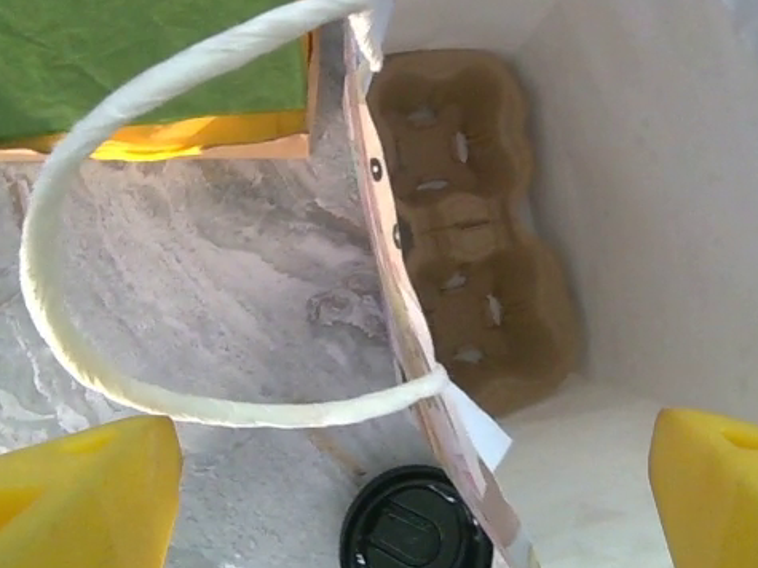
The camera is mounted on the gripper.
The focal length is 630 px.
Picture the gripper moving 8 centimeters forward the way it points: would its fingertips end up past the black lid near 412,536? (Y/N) N.
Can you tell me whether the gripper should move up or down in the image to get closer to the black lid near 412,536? down
